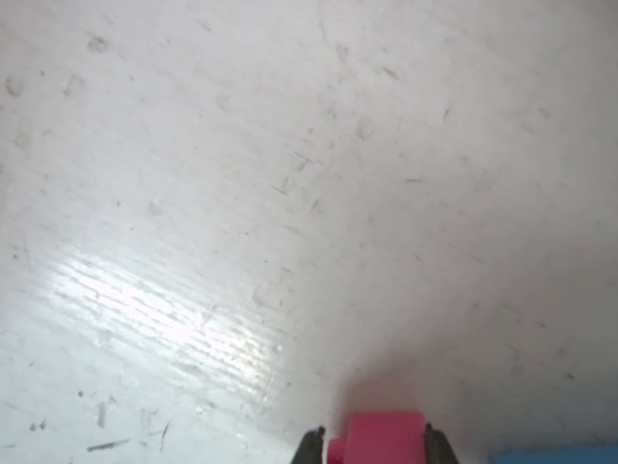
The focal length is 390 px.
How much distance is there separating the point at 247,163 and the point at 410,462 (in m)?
0.074

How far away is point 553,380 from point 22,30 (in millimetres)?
150

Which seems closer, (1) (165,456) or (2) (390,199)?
(2) (390,199)

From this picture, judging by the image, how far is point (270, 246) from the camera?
0.099 metres

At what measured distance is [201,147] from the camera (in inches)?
3.78

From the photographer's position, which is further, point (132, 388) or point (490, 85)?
point (132, 388)

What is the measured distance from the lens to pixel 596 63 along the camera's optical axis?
3.16 inches

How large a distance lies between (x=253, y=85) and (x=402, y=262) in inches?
2.06

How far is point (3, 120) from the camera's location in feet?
0.332

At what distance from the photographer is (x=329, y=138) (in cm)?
9.2

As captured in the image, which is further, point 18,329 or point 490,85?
point 18,329

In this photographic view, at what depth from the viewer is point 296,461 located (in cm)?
8.4

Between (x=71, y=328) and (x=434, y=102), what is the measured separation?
0.104 meters

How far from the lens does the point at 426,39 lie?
0.278 feet

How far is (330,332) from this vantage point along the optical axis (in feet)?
0.331

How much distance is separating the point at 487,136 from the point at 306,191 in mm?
45

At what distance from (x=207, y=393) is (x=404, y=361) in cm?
5.3

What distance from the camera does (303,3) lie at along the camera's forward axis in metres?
0.087

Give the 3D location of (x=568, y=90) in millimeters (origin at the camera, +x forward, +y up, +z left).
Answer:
(82, 31, -61)

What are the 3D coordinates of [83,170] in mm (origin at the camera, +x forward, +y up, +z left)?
(101, 13, 52)

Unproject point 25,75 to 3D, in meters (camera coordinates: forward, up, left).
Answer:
(0.099, 0.033, 0.062)
